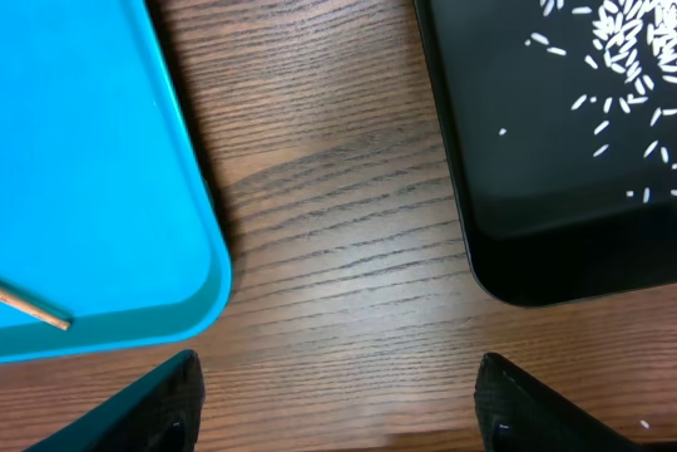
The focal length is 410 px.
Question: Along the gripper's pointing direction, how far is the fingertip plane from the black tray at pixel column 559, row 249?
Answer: 8.1 cm.

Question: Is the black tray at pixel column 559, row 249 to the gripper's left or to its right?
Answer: Right.

